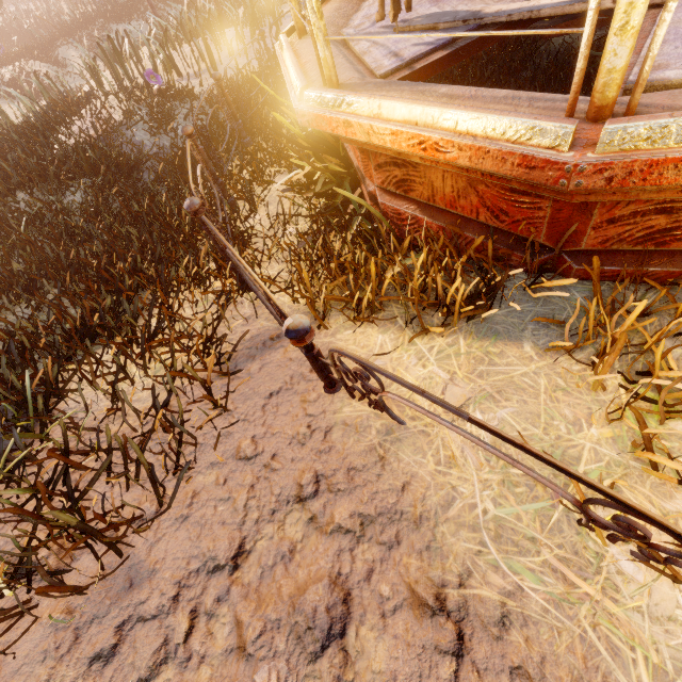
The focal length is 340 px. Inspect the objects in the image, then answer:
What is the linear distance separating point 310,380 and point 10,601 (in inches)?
74.5

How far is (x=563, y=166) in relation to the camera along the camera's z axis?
57.9 inches

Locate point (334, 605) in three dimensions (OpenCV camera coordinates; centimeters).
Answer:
(-3, 109, 140)

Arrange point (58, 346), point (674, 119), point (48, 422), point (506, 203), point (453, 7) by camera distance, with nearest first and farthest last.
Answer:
1. point (674, 119)
2. point (506, 203)
3. point (48, 422)
4. point (58, 346)
5. point (453, 7)

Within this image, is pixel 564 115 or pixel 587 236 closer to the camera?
pixel 564 115

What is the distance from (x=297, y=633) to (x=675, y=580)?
140cm

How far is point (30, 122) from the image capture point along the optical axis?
22.8 ft

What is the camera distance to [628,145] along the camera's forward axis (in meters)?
1.37

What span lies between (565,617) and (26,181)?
28.5 ft

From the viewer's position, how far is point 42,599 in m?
1.62

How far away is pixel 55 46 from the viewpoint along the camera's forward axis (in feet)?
50.9

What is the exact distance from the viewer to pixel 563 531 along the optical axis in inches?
55.3

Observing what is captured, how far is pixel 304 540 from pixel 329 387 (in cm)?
97

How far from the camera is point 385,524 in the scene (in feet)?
5.20

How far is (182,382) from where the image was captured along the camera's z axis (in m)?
2.59

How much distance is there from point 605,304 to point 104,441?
349 cm

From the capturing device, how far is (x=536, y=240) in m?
2.35

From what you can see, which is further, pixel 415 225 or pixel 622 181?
pixel 415 225

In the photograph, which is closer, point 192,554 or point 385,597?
point 385,597

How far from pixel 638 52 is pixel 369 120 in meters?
1.62

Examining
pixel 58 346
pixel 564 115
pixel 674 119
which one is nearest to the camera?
pixel 674 119

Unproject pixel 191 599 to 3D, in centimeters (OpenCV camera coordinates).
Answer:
(-68, 118, 156)

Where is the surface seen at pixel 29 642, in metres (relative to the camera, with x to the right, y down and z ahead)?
(-1.37, 1.33, 1.50)
